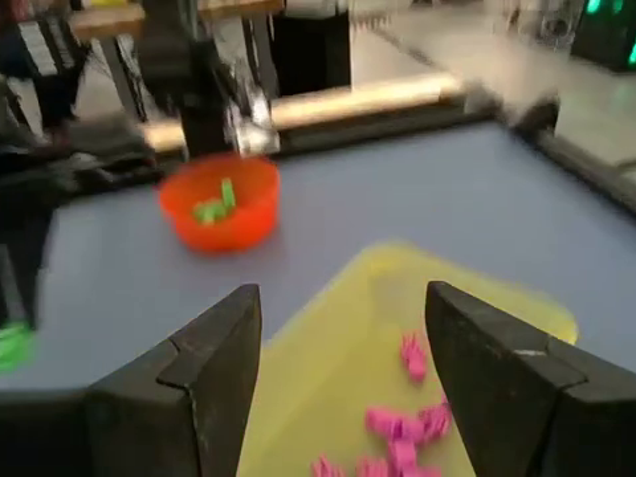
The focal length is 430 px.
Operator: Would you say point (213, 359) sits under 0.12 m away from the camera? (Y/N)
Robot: Y
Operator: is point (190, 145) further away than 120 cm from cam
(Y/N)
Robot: N
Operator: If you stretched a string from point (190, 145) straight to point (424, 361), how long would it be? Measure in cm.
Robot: 36.4 cm
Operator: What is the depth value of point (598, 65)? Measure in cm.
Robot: 295.8 cm
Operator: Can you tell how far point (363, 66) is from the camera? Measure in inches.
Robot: 132.7 in
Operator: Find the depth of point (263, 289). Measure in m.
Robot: 0.355 m
